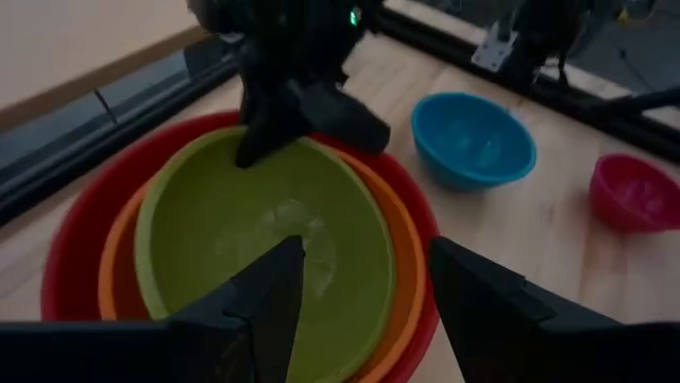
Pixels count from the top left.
Operator: gripper axis vs the orange bowl at (x=409, y=265): inside 5 cm? Answer yes or no. Write absent for anything that's not in the picture.
Robot: no
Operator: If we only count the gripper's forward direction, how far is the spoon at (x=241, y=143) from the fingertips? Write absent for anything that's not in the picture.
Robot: absent
